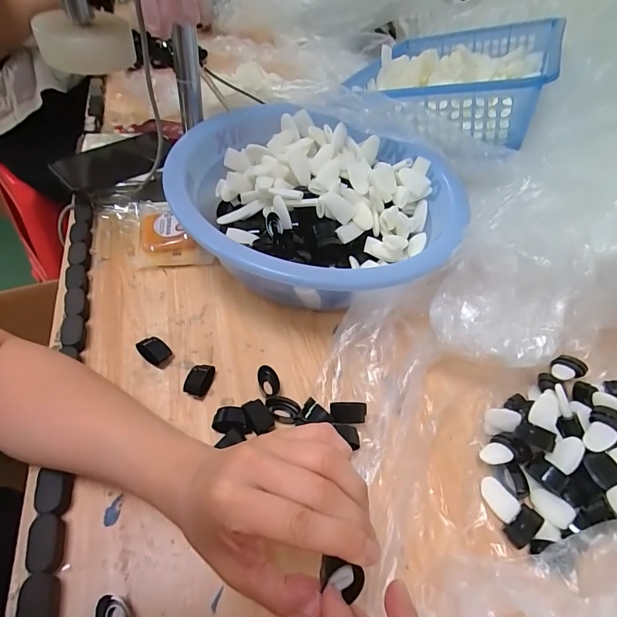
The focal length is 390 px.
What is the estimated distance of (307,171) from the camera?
53.1 cm

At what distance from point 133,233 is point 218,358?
0.789 feet

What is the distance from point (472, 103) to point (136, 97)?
0.64 meters

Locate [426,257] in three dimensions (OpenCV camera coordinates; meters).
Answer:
(0.115, -0.049, 0.377)

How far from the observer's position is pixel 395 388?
38.8 centimetres

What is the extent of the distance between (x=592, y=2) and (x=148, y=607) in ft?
3.67

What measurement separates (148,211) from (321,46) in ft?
2.15

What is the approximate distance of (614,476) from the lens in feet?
1.10

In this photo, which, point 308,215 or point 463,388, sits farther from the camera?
point 308,215

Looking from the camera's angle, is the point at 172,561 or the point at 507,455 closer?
the point at 172,561

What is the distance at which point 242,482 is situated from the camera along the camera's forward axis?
197mm

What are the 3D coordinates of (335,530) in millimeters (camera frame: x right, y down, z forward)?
(13, 107, 187)

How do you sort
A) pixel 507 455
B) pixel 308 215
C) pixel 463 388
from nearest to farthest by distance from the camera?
pixel 507 455 < pixel 463 388 < pixel 308 215

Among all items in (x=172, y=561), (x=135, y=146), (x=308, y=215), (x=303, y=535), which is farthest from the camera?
(x=135, y=146)

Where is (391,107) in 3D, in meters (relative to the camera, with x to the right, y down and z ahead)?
(0.117, -0.283, 0.547)

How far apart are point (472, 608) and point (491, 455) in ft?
0.41

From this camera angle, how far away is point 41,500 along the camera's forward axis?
0.29 meters

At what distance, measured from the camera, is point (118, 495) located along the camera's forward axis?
31.5cm

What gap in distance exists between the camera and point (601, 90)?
0.54 metres

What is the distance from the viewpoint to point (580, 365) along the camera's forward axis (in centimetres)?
43.9

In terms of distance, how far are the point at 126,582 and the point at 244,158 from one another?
18.84 inches

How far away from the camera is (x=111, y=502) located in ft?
1.02
